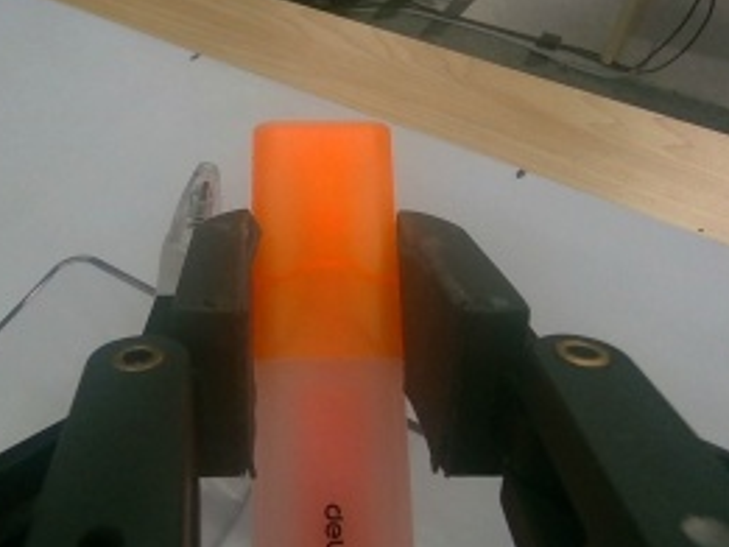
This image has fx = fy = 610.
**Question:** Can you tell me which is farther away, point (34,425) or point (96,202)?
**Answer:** point (96,202)

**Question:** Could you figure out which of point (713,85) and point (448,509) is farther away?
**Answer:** point (713,85)

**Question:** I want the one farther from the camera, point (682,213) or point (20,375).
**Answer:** point (682,213)

